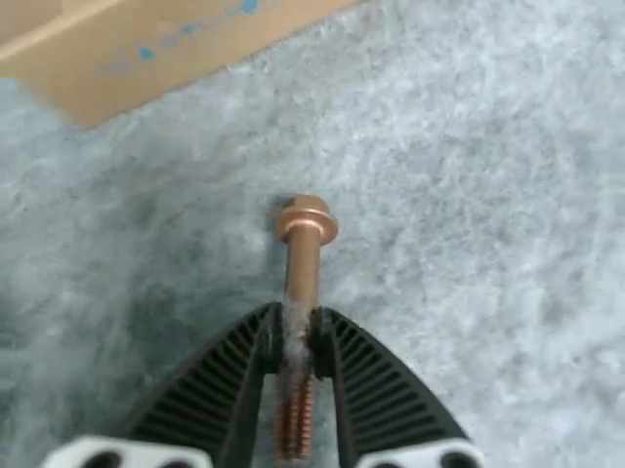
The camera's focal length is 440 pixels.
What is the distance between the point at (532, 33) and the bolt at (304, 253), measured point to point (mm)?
122 millimetres
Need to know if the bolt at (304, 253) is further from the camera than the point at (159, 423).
yes
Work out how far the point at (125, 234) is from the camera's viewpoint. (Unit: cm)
17.4 centimetres
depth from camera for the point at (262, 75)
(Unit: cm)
18.2 centimetres
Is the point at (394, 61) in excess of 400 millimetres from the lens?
no
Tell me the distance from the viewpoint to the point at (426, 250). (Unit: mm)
153 millimetres
